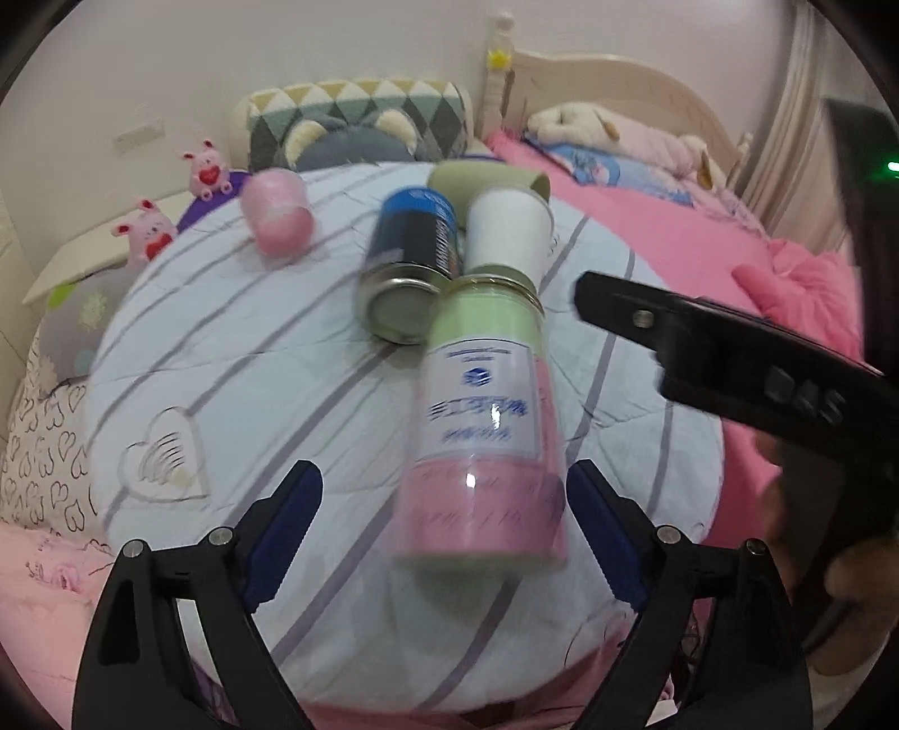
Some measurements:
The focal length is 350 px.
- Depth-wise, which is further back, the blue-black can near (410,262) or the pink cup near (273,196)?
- The pink cup.
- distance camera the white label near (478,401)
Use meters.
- 0.121m.
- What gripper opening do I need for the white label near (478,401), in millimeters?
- 45mm.
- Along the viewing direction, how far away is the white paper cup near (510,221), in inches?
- 8.8in.
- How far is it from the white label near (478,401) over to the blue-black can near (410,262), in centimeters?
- 9.3cm.
